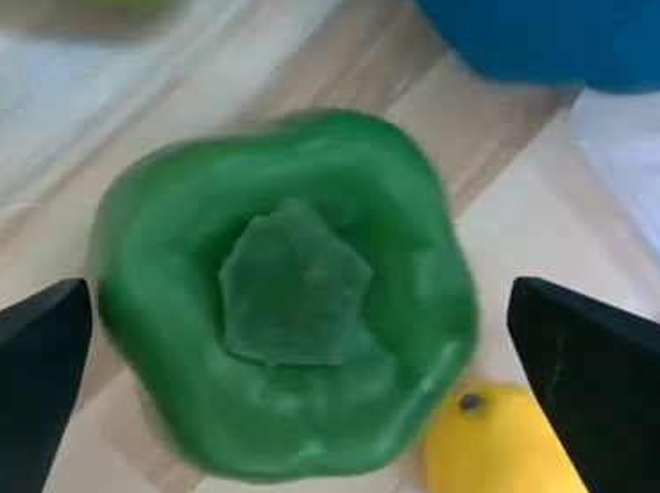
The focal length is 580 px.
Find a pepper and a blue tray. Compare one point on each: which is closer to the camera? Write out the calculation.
Pepper: pixel (287, 299), depth ~ 9.2 cm
Blue tray: pixel (648, 2), depth ~ 18.0 cm
Comparison: 9.2 < 18.0
Closer: pepper
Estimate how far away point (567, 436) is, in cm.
9.1
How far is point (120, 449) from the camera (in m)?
0.17
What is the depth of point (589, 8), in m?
0.12
